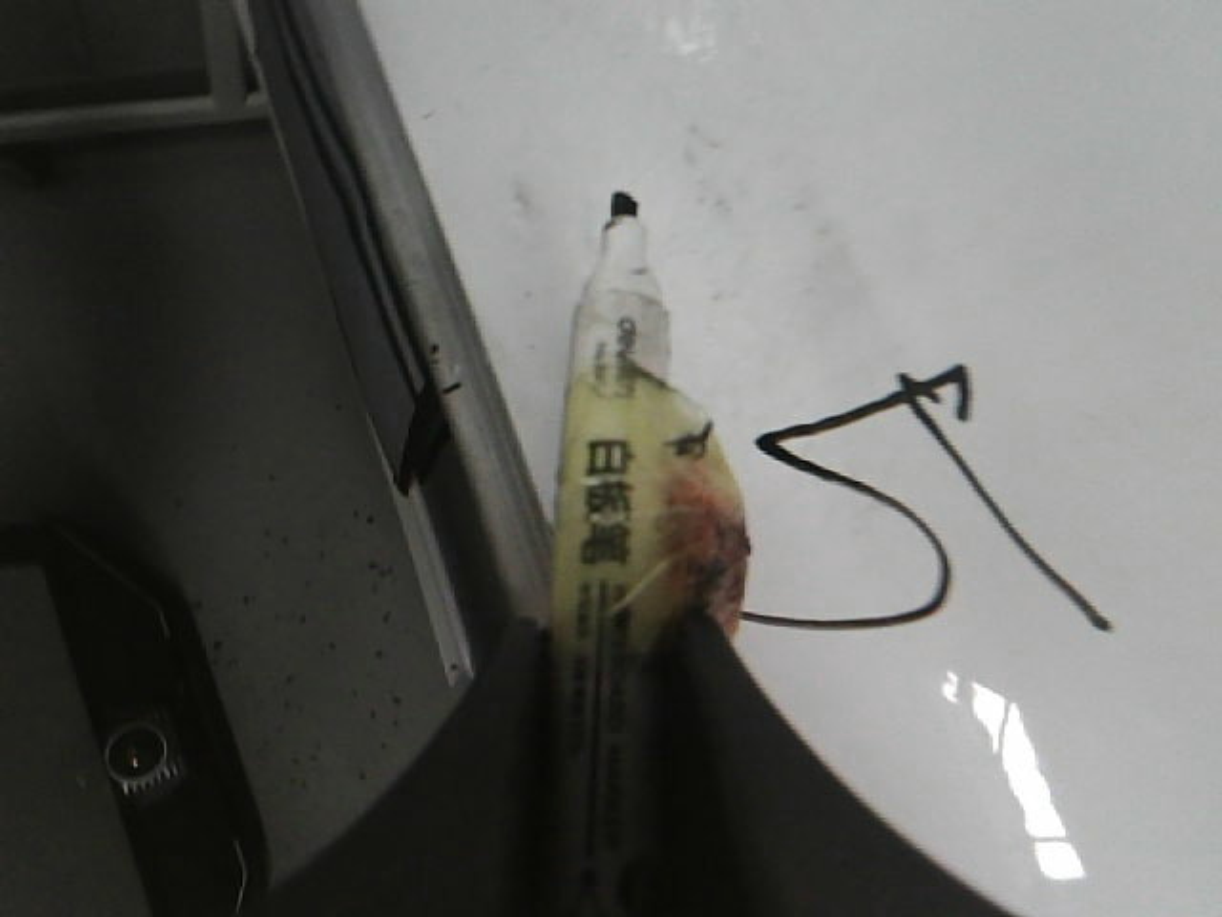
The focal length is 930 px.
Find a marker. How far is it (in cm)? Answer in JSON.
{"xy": [652, 533], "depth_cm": 11.9}
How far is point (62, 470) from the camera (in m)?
1.03
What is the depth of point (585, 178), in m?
0.28
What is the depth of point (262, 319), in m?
1.14
